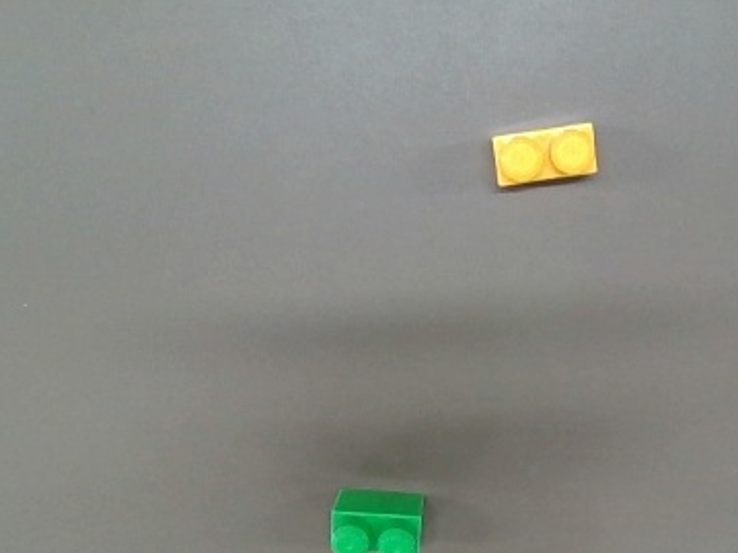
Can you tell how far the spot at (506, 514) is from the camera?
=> It's about 575 millimetres away.
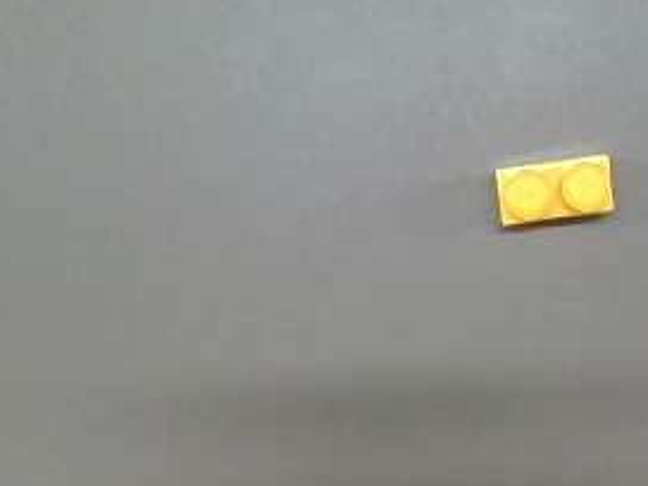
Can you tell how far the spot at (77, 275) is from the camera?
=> It's about 583 millimetres away.
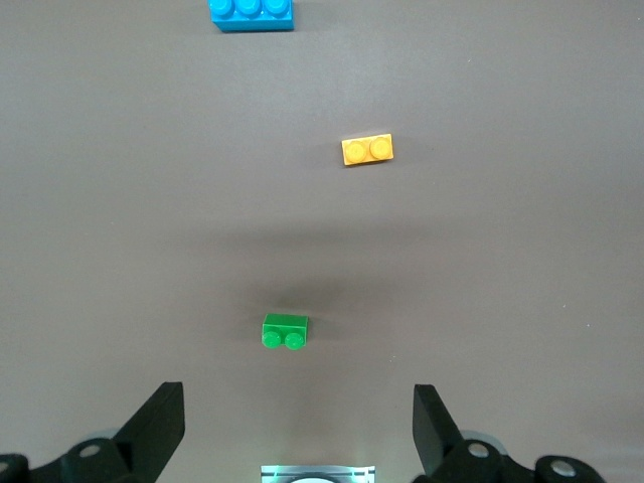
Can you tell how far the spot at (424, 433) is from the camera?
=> It's about 137 millimetres away.
